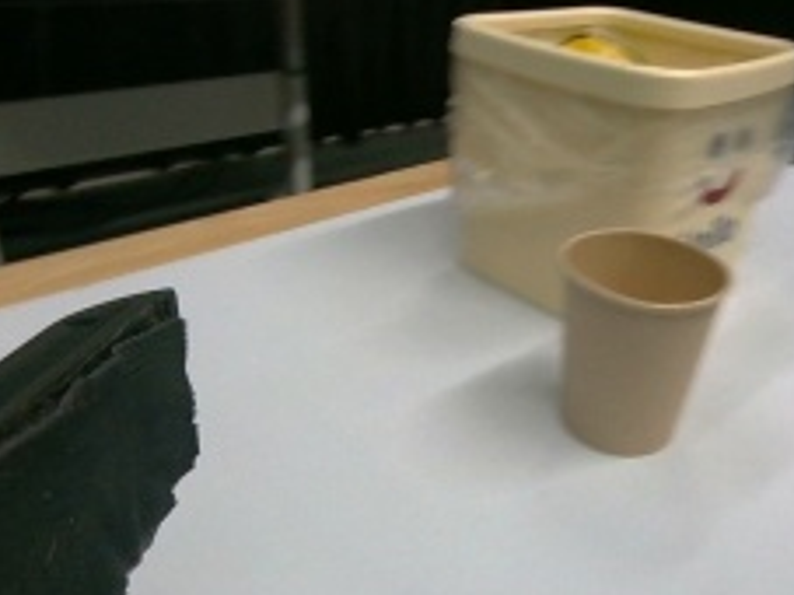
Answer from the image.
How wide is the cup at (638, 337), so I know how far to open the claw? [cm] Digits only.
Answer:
5.7
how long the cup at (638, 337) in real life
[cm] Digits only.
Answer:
10.0
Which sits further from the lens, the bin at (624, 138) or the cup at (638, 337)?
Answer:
bin
